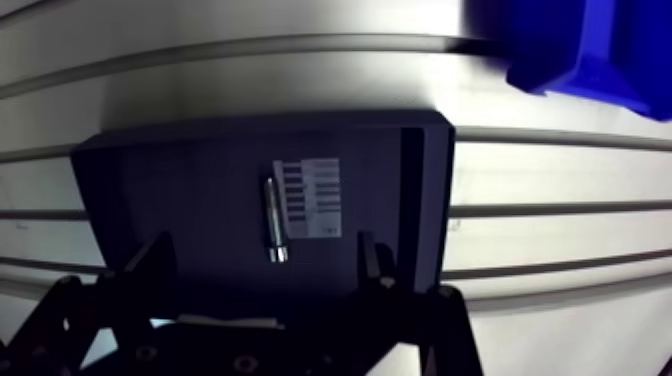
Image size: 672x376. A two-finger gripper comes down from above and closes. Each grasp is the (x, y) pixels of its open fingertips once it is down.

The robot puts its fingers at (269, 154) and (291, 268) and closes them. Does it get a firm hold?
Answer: Yes

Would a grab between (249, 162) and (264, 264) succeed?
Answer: No

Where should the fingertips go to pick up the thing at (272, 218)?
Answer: [[239, 225], [315, 219]]

